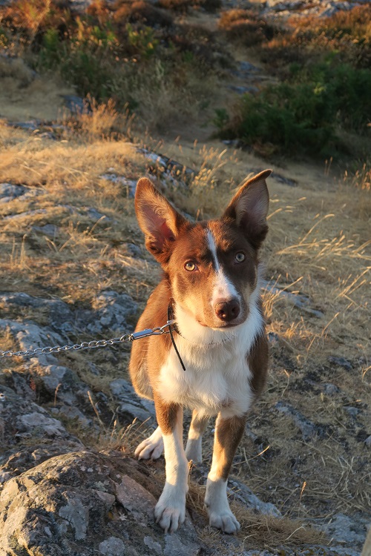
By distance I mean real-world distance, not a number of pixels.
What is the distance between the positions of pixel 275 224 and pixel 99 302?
11.1 ft

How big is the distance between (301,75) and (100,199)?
938 centimetres

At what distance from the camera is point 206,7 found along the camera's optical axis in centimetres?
2255

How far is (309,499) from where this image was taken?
141 inches

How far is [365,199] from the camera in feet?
27.1

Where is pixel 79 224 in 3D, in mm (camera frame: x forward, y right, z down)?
(5906, -1178, -595)

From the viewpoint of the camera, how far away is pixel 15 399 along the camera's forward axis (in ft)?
10.2

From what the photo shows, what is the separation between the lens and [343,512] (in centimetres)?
347

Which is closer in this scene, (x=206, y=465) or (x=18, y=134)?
(x=206, y=465)

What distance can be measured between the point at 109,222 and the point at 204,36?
13443mm

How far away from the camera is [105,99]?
1158cm

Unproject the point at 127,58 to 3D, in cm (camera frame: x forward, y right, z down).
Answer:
(1337, -146, -549)

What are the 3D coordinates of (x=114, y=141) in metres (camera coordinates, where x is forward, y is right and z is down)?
(8.60, -1.14, -2.19)

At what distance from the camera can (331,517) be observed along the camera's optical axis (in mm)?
3412

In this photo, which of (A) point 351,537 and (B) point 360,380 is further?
(B) point 360,380

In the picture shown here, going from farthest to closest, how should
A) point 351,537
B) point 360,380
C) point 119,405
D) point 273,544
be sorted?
point 360,380 → point 119,405 → point 351,537 → point 273,544

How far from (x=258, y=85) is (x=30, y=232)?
10866mm

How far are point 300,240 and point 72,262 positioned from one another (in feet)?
10.0

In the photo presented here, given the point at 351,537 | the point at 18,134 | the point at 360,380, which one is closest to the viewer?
the point at 351,537

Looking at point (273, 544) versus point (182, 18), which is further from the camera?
point (182, 18)

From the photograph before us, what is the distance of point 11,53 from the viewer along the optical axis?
41.9 feet

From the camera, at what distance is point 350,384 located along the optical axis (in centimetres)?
455

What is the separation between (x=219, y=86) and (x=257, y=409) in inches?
486
